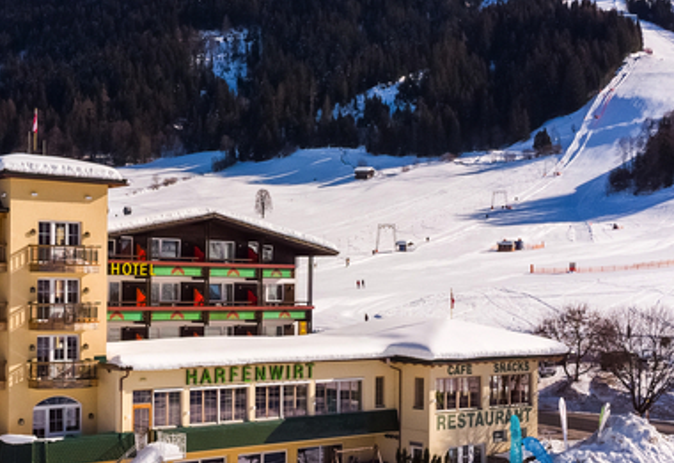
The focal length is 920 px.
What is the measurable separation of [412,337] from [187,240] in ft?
44.2

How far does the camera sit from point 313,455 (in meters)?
41.8

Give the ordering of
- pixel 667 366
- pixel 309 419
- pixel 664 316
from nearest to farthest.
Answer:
pixel 309 419 → pixel 667 366 → pixel 664 316

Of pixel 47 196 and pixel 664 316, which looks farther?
pixel 664 316

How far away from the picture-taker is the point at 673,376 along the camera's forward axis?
53.6 metres

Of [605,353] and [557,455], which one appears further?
[605,353]

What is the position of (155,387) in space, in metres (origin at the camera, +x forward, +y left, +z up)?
(37.07, 7.52, -6.46)

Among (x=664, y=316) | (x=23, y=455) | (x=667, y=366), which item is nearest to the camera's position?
(x=23, y=455)

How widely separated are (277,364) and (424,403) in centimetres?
729

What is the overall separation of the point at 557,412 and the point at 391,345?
15564 millimetres

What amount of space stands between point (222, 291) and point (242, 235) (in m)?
3.30

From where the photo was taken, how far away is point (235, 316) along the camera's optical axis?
49618mm

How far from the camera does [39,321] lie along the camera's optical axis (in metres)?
35.4

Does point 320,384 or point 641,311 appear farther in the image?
point 641,311

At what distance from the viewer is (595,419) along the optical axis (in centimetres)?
5288

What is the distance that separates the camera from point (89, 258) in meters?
37.1

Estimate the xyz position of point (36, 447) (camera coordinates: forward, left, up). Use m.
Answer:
(33.40, 11.37, -8.18)

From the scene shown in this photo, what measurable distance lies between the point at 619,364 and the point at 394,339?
1822 cm

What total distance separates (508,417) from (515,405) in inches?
33.8

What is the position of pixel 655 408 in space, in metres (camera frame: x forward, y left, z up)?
(54.64, -18.55, -10.48)

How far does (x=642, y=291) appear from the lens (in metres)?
78.7

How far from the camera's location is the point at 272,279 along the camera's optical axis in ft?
168

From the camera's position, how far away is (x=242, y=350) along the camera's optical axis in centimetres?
3999
